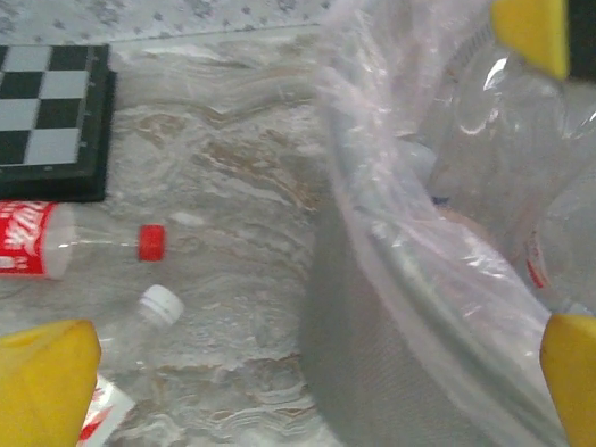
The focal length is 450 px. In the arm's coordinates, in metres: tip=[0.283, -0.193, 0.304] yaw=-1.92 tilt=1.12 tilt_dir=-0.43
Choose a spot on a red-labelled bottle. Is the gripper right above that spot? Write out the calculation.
Red-labelled bottle: pixel (22, 241)
Going straight down, the gripper lands: below the image
Gap right in the image: about -0.185 m
Gap up in the image: about 0.133 m
Image right, in the arm's axes = (cos(yaw), sin(yaw)) = (cos(-1.92), sin(-1.92)) = (-0.342, -0.940)
Image up, in the arm's axes = (-sin(yaw), cos(yaw)) = (0.940, -0.342)
Move = gap right * image right + gap up * image up = -0.185 * (-0.342, -0.940) + 0.133 * (0.940, -0.342) = (0.188, 0.128) m
New position = tip + move = (0.283, -0.193) + (0.188, 0.128) = (0.471, -0.065) m
Length of the move = sqrt(0.188^2 + 0.128^2) = 0.227 m
Lined up (within 0.02 m)? 0.227 >= 0.02, so no
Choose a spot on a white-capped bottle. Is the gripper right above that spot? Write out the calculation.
White-capped bottle: pixel (160, 303)
Going straight down, the gripper lands: below the image
Gap right in the image: about -0.077 m
Gap up in the image: about 0.098 m
Image right, in the arm's axes = (cos(yaw), sin(yaw)) = (cos(-1.92), sin(-1.92)) = (-0.342, -0.940)
Image up, in the arm's axes = (-sin(yaw), cos(yaw)) = (0.940, -0.342)
Move = gap right * image right + gap up * image up = -0.077 * (-0.342, -0.940) + 0.098 * (0.940, -0.342) = (0.118, 0.039) m
New position = tip + move = (0.283, -0.193) + (0.118, 0.039) = (0.401, -0.154) m
Length of the move = sqrt(0.118^2 + 0.039^2) = 0.124 m
Lined up (within 0.02 m)? 0.124 >= 0.02, so no
